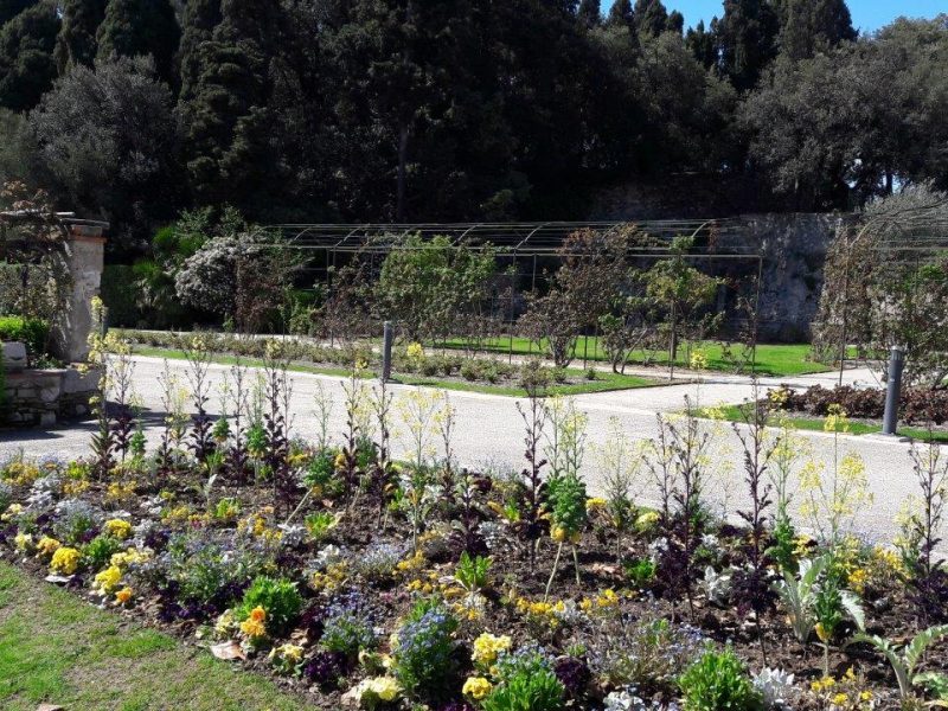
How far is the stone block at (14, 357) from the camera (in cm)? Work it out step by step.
Endpoints: (14, 341), (14, 371)
True size ≈ 30.7 cm
Apparent size = 371 − 341 = 30 px
Focal length ≈ 900 px
Distance from the camera = focal length × true size ÷ apparent size = 900 × 30.7 ÷ 30 = 921.0 cm
